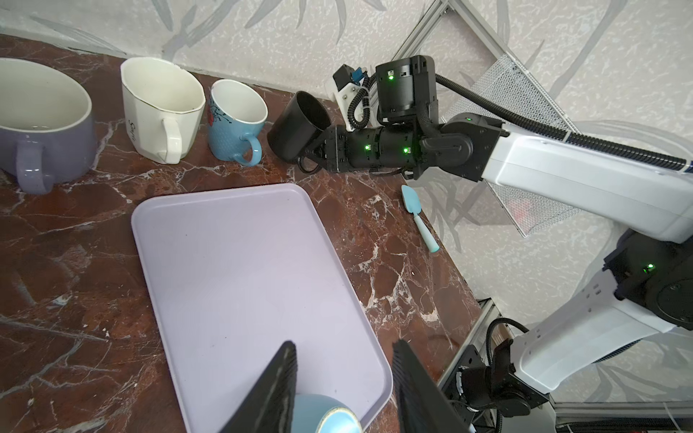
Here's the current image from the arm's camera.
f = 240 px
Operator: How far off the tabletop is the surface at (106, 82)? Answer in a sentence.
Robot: The surface at (106, 82) is 0.0cm above the tabletop.
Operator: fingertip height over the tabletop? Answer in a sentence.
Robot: The tool tip's height over the tabletop is 27.0cm.
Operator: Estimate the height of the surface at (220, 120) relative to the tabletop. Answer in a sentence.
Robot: The surface at (220, 120) is 8.8cm above the tabletop.
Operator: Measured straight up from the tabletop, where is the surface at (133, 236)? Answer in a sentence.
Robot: Relative to the tabletop, the height of the surface at (133, 236) is 0.0cm.
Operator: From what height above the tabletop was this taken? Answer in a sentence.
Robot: The camera is 35.8cm above the tabletop.
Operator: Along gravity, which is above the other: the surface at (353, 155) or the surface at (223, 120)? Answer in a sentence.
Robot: The one that's higher is the surface at (353, 155).
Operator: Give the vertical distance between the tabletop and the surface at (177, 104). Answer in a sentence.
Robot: Relative to the tabletop, the height of the surface at (177, 104) is 7.3cm.
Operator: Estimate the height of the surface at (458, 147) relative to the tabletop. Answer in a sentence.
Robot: The surface at (458, 147) is 28.2cm above the tabletop.
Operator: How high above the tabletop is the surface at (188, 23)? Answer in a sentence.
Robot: The surface at (188, 23) is 6.1cm above the tabletop.
